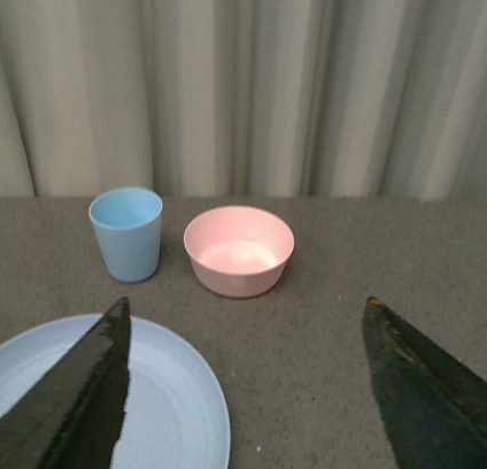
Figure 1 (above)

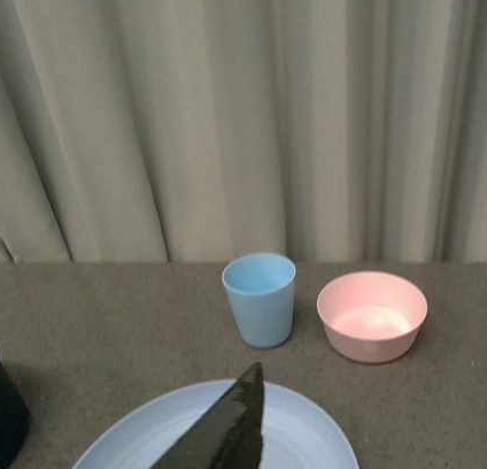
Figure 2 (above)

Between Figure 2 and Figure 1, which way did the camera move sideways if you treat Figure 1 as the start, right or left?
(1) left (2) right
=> 1
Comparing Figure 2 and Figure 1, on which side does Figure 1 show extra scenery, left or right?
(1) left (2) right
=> 2
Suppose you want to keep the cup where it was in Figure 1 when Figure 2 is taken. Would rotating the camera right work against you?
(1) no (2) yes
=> 1
